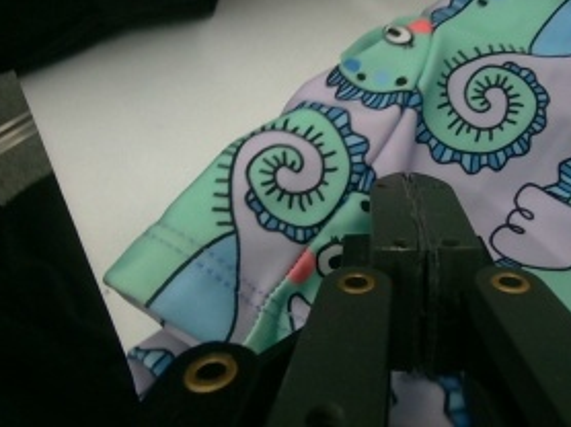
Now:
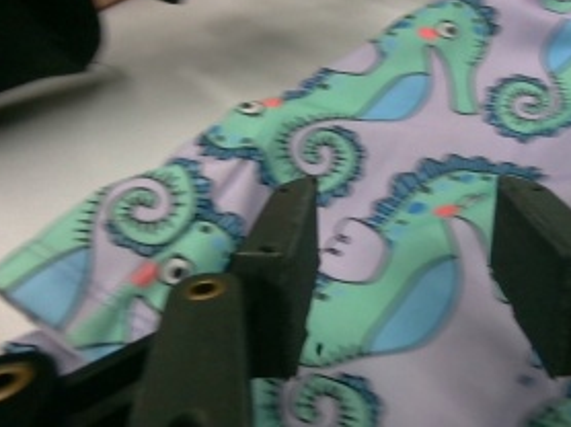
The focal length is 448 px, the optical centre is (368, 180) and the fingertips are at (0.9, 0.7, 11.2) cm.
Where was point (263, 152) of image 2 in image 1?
[420, 98]
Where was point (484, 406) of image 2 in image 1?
out of view
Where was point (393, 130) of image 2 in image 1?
out of view
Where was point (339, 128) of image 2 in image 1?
[511, 64]
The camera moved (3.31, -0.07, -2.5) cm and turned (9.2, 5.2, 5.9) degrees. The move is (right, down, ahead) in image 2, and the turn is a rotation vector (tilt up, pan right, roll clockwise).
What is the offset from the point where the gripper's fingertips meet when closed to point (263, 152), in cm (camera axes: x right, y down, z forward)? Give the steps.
In image 1: (420, 98)
Lens distortion: small
Corrected for the turn = (420, 98) rotated by (-9.2, -5.2, -5.9) degrees = (374, 168)
Disparity in x = 374 - 263 = 111 px
Pixels from centre = 374 - 368 = 6 px
Depth = (focal length × move right - pixels from centre × move ahead) / disparity = (448 × 3.31 - 6 × (-2.5)) / 111 = (1482.88 - (-15)) / 111 = 1497.88 / 111 = 13.5 cm
Right of the camera = (x - centre x) × depth / focal length = (263 - 368) × 13.5 / 448 = -3.2 cm
Down from the camera = (y - centre y) × depth / focal length = (152 - 180) × 13.5 / 448 = -0.8 cm
From the fingertips = (right, down, depth) - fingertips = (-3.2, -0.8, 13.5) - (0.9, 0.7, 11.2) = (-4.1, -1.5, 2.3) cm
Between the fingers? no
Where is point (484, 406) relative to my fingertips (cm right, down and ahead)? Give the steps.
In image 1: out of view, so can't triangulate
Depth ≈ 11.2 cm
Right of the camera = (x - centre x) × depth / focal length = (484 - 368) × 11.2 / 448 = 2.9 cm
Down from the camera = (y - centre y) × depth / focal length = (406 - 180) × 11.2 / 448 = 5.6 cm
From the fingertips = (right, down, depth) - fingertips = (2.9, 5.6, 11.2) - (0.9, 0.7, 11.2) = (2.0, 4.9, 0.0) cm
Between the fingers? no
